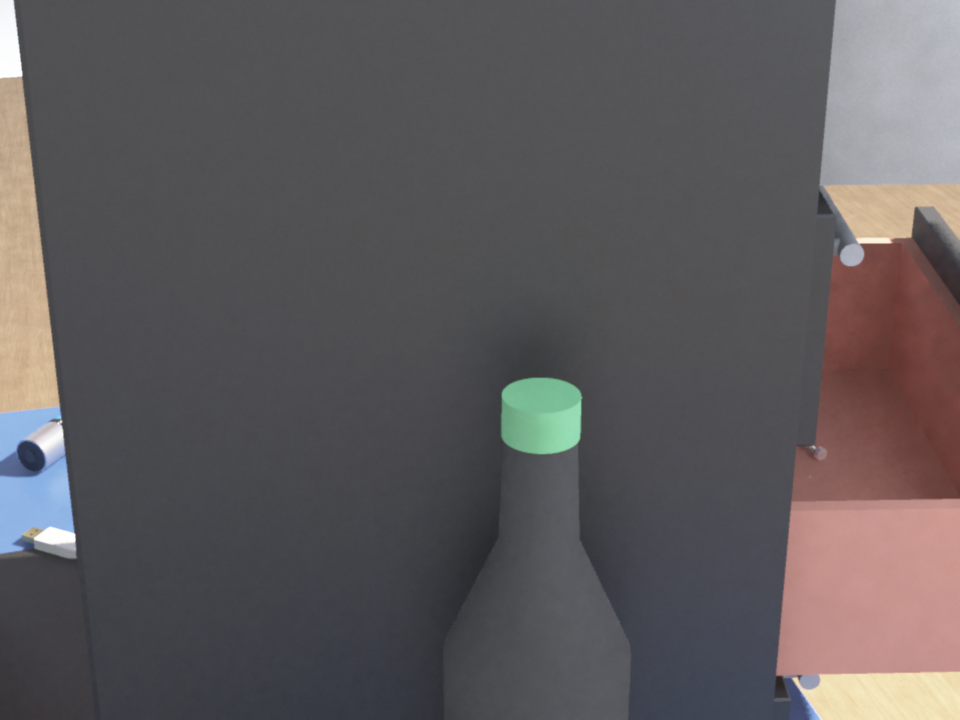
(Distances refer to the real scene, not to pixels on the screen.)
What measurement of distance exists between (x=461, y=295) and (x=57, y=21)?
184 mm

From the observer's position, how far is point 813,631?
78.4 centimetres

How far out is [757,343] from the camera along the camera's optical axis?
2.308 feet

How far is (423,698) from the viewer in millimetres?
772

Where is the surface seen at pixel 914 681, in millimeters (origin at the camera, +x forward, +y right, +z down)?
(2503, 620, 459)

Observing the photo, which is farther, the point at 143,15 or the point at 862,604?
the point at 862,604

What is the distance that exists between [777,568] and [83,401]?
0.981 feet

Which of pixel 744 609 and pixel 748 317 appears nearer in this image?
pixel 748 317

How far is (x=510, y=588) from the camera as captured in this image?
2.224ft

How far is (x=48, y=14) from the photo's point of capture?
2.090 feet

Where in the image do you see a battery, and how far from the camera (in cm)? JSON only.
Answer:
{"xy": [42, 446], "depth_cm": 121.3}

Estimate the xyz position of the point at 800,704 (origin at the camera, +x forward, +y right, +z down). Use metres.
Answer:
(0.984, 0.180, 0.193)

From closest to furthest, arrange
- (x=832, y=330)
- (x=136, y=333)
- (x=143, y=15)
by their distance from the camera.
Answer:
(x=143, y=15)
(x=136, y=333)
(x=832, y=330)

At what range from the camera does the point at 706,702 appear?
2.554 feet

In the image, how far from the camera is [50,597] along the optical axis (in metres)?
1.081

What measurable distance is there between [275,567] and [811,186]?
272mm

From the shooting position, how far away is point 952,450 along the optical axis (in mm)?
946

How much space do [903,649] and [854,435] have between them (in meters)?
0.226
